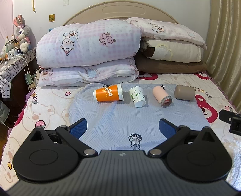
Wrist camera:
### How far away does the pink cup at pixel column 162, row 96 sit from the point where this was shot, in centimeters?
Estimated at 50 centimeters.

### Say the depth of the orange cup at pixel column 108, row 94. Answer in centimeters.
50 centimeters or so.

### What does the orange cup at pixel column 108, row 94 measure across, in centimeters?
7 centimeters wide.

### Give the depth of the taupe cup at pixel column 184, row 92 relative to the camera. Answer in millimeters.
It's about 519 millimeters away.

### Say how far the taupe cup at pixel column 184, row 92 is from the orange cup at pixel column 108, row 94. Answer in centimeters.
roughly 39 centimeters

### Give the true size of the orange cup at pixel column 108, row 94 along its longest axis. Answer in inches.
around 5 inches

